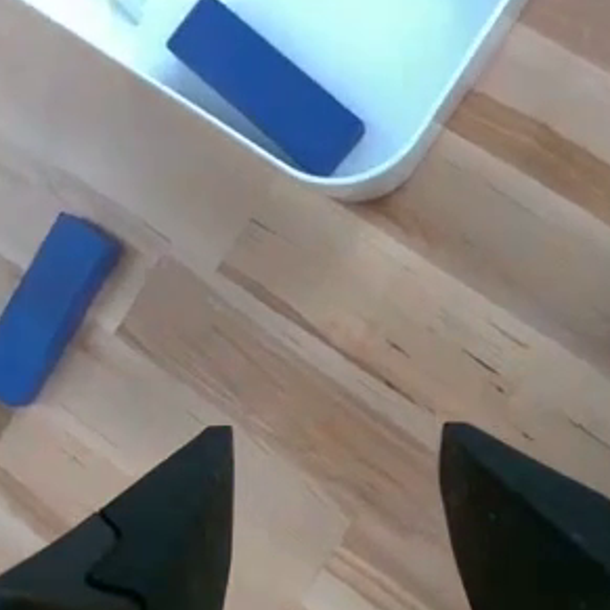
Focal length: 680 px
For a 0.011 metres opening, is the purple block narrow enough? no
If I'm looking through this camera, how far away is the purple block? 0.239 metres
